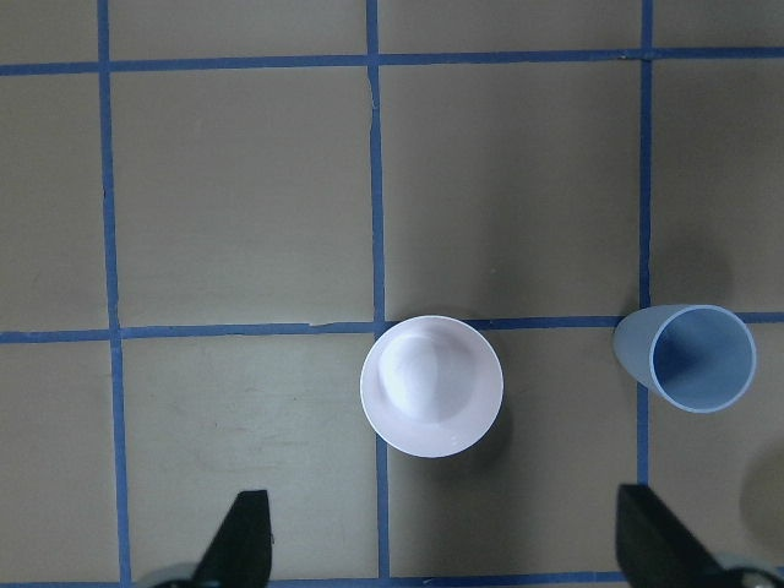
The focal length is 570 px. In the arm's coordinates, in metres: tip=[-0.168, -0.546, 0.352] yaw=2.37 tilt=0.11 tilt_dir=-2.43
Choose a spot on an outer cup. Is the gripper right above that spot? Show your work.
Outer cup: at (692, 352)
Spot straight below the gripper: (409, 359)
Offset right in the picture: about 0.241 m
Offset up in the picture: about 0.004 m
Picture right, in the arm's axes = (cos(yaw), sin(yaw)) = (cos(2.37), sin(2.37)) = (-0.717, 0.697)
Picture up, in the arm's axes = (-sin(yaw), cos(yaw)) = (-0.697, -0.717)
Move = offset right * picture right + offset up * picture up = 0.241 * (-0.717, 0.697) + 0.004 * (-0.697, -0.717) = (-0.176, 0.165) m
Goal = tip + move = (-0.168, -0.546) + (-0.176, 0.165) = (-0.344, -0.381) m
Length of the move = sqrt((-0.176)^2 + 0.165^2) = 0.241 m
Lined up (within 0.02 m)? 0.241 >= 0.02, so no
